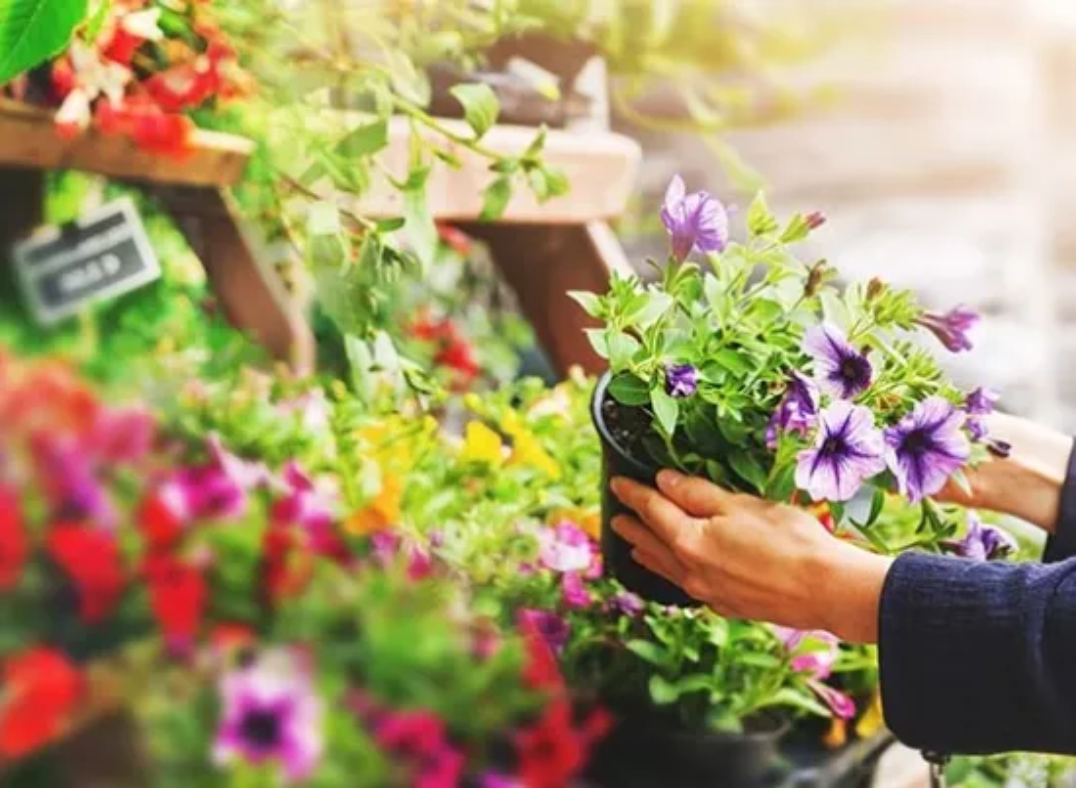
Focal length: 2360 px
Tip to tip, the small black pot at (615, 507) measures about 0.13 m.
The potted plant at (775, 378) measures 0.24 m across.
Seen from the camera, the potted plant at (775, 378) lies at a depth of 1.23 m.
